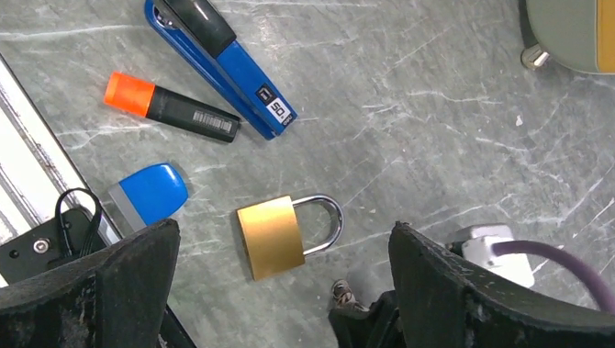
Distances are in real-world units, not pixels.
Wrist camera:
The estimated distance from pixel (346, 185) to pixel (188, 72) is 7 in.
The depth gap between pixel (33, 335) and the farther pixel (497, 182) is 16 in.
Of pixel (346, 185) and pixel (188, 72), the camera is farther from pixel (346, 185).
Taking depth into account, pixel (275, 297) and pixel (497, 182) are 11 in apart.
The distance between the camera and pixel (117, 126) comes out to 12 in.
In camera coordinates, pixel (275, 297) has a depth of 15 in.
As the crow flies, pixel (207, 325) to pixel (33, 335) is 12 in.
